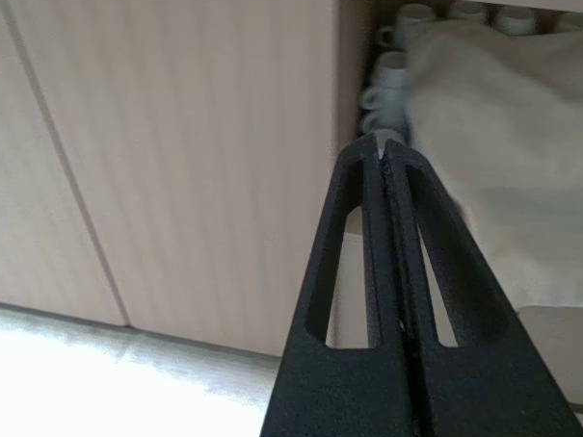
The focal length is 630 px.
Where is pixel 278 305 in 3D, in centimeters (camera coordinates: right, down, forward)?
(-1.9, 14.3, 106.7)

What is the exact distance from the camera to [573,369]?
102.4 cm

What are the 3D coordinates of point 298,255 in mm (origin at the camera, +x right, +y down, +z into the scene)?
(11, 52, 935)

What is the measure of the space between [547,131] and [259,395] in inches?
26.92

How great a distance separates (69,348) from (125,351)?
11.3 cm

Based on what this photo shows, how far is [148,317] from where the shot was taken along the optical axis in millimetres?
1206

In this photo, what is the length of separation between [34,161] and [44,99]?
0.447 feet

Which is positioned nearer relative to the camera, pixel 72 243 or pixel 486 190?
pixel 486 190

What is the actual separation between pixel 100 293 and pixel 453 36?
768 mm

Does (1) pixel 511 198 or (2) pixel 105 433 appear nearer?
(1) pixel 511 198

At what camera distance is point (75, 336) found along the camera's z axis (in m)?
1.285

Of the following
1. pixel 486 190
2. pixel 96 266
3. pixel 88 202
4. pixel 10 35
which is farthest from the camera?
pixel 96 266

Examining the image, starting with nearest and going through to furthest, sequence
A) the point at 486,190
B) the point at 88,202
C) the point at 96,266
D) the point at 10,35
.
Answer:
the point at 10,35 → the point at 486,190 → the point at 88,202 → the point at 96,266

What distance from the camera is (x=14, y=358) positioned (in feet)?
4.153

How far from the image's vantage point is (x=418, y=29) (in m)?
0.910

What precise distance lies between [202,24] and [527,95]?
448 mm

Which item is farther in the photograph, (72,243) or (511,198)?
(72,243)

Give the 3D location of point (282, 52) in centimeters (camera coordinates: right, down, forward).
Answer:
(-0.9, -18.9, 70.2)

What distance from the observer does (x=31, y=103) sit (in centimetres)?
86.7

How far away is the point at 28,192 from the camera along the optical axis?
1.016 metres

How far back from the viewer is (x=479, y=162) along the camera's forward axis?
0.862 metres

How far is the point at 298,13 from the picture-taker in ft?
2.172

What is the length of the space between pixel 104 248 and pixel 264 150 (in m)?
0.403
